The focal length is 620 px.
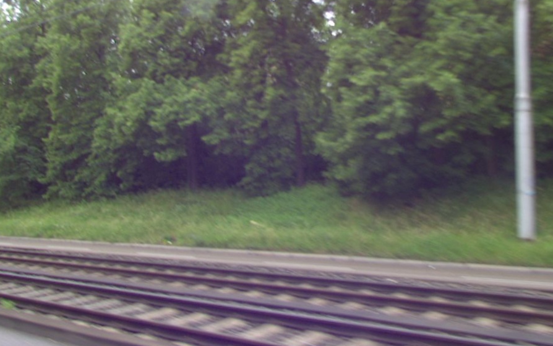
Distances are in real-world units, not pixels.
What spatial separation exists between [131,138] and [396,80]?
14.7 meters

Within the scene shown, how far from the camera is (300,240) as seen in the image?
2221 cm

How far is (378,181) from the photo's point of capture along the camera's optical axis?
74.0 ft

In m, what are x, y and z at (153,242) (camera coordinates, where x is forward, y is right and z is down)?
(26.90, -5.43, 2.96)

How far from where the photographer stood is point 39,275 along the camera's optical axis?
13070mm

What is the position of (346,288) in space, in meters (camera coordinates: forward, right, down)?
(11.27, 1.26, 2.04)

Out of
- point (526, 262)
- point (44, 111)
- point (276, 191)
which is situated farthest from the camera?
point (44, 111)

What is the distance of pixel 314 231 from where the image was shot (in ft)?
75.3

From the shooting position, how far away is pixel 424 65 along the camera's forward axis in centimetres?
2170

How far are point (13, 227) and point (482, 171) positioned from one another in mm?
26545

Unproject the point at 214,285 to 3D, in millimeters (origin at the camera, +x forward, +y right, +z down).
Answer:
(11287, -1138, 2020)

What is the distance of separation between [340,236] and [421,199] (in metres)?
4.49

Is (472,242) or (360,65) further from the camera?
(360,65)

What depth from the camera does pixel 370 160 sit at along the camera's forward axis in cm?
2273

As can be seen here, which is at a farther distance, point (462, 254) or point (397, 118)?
point (397, 118)

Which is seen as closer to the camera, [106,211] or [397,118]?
[397,118]

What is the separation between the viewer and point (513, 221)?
19999 millimetres

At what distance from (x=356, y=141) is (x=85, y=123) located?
20528 millimetres

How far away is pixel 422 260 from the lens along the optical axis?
61.7ft

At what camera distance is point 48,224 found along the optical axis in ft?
109

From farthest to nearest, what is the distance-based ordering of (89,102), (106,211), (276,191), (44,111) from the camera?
(44,111), (89,102), (106,211), (276,191)

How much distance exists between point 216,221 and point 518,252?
1361 centimetres

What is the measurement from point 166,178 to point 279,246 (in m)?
24.7
